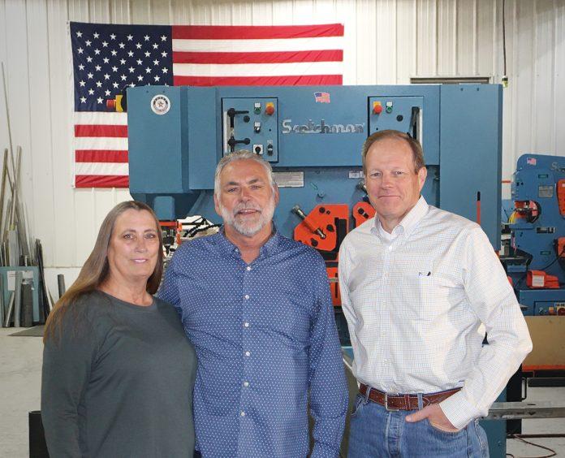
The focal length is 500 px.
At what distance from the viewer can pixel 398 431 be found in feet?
4.73

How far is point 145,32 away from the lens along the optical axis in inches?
263

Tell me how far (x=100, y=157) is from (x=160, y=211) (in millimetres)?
4414

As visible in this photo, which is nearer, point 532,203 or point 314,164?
point 314,164

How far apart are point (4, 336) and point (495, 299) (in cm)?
645

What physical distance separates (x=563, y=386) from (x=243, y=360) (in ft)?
14.3

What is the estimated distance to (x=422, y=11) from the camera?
270 inches

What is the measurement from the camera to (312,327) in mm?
1570

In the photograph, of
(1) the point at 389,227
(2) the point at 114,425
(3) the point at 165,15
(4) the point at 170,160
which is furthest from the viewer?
(3) the point at 165,15

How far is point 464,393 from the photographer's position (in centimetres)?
136

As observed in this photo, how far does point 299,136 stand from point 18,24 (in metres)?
5.99

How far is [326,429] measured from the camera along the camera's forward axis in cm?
151

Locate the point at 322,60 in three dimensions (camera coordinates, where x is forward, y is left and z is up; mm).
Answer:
(6680, -536, 2247)

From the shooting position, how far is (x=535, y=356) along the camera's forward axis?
4.74 m

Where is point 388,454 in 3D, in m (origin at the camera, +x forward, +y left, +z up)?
(1.45, -0.31, -0.65)

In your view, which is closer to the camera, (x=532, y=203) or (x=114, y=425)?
(x=114, y=425)

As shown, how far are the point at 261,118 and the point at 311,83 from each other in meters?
4.06

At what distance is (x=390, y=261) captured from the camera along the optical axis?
5.01ft

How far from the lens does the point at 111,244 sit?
4.93 feet

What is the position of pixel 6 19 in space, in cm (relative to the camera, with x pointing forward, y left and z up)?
(697, 385, 291)

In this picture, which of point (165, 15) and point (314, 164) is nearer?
point (314, 164)

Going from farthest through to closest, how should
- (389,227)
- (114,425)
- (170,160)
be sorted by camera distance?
(170,160)
(389,227)
(114,425)

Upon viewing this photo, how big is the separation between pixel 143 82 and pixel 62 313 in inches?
233
